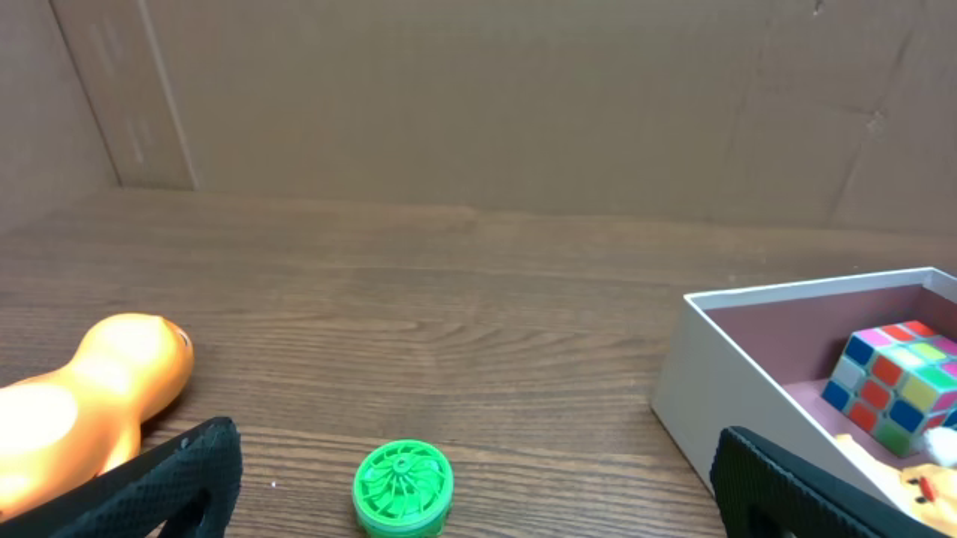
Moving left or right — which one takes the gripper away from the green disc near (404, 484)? right
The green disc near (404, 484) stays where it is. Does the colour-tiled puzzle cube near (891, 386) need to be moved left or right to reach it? left
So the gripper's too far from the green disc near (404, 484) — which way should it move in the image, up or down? down
